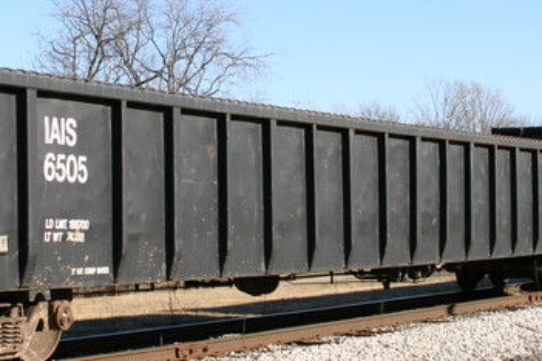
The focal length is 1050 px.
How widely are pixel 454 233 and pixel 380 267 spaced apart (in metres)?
2.55

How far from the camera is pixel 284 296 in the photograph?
22975 mm

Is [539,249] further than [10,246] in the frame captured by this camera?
Yes

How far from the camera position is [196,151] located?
12.7 meters

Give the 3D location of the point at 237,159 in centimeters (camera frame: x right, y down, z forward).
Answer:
(-43, -26, 1335)

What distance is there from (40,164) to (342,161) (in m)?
5.82

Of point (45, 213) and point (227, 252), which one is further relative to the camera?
point (227, 252)

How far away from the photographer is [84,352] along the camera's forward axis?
13465mm

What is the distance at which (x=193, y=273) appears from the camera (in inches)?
496

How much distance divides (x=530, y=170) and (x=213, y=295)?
731cm

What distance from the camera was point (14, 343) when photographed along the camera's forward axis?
1088 centimetres

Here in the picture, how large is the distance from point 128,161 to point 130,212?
1.87 ft

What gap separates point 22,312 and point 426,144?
8.76 m

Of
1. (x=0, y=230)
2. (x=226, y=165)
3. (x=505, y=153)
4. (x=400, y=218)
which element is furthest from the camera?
(x=505, y=153)

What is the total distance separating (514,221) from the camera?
66.5 ft

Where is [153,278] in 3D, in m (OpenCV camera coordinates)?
(-1.35, 1.13, 12.00)

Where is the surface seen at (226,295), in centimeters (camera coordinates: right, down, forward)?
(-100, 257, 2345)

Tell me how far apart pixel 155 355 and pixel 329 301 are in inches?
416

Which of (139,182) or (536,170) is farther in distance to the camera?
(536,170)

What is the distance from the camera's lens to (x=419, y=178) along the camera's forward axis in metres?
17.3

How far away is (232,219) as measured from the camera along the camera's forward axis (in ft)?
43.3

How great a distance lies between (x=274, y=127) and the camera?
45.6ft

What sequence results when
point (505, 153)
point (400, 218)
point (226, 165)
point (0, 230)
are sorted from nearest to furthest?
1. point (0, 230)
2. point (226, 165)
3. point (400, 218)
4. point (505, 153)
